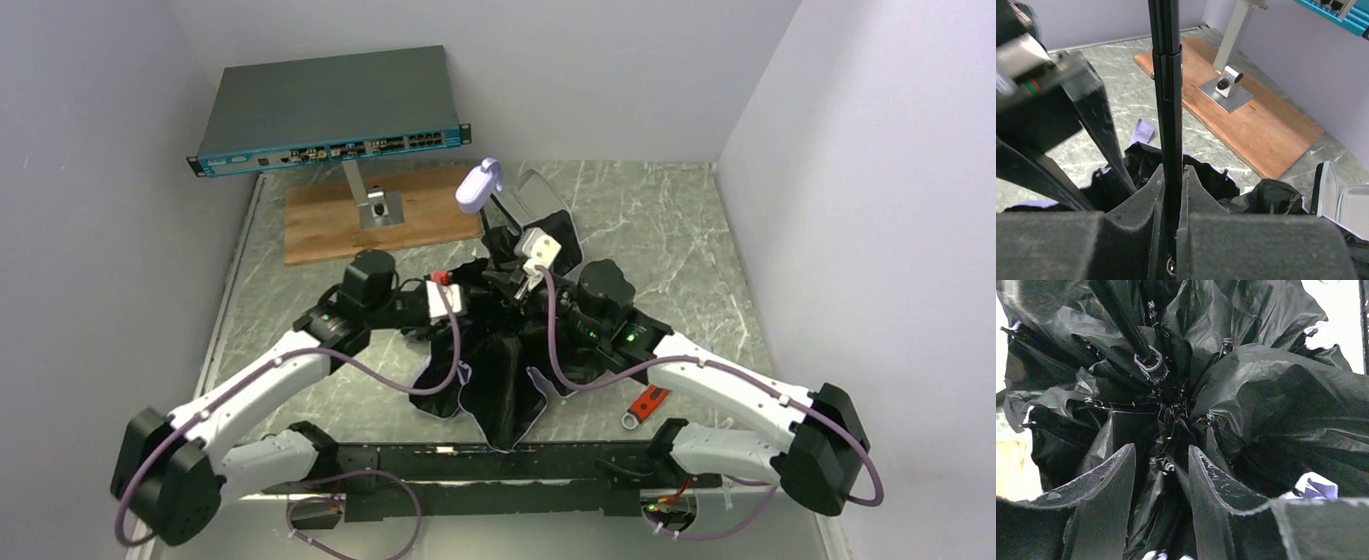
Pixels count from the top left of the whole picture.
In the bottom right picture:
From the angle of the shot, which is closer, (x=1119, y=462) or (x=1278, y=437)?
(x=1119, y=462)

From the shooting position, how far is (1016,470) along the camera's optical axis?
0.366m

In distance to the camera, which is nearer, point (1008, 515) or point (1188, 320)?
point (1008, 515)

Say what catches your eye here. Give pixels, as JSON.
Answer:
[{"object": "crumpled black canopy", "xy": [1275, 408]}]

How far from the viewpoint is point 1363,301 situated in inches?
13.23

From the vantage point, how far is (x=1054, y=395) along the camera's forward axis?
203 millimetres

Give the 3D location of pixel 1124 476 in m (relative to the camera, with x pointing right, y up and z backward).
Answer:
(-0.026, -0.025, -0.111)

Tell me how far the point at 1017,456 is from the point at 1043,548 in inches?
15.61

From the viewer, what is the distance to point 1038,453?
0.198 meters

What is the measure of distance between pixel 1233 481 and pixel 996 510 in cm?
7.3

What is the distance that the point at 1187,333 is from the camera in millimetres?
191

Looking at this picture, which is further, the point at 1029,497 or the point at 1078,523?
the point at 1029,497

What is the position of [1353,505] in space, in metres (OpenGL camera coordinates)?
(0.023, -0.011, -0.034)

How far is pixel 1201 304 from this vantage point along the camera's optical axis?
190 millimetres

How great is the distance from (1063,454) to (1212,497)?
17.6 cm

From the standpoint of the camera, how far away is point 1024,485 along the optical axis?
36.3 centimetres

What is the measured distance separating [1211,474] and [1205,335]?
4.90 inches

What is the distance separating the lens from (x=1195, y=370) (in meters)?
0.197
